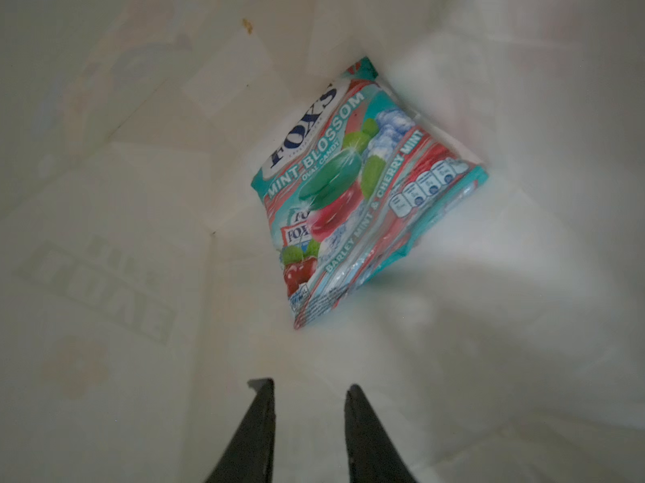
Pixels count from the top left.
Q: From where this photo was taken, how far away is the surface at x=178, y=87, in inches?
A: 7.6 in
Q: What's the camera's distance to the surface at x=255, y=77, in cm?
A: 20.8 cm
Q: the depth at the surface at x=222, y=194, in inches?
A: 10.3 in
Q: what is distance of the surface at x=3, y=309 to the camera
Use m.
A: 0.110 m
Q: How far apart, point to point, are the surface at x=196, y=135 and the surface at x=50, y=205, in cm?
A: 11.1 cm
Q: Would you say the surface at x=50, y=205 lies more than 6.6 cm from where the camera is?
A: Yes
